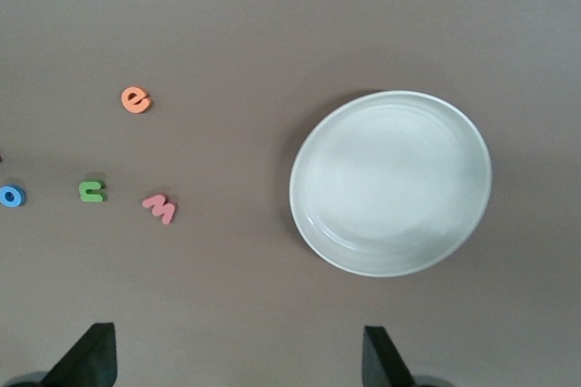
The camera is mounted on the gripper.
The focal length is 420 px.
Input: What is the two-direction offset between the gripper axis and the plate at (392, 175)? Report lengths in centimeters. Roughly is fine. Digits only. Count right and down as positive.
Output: (14, -4)
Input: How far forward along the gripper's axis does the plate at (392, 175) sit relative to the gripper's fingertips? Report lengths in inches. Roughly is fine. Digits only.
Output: 11
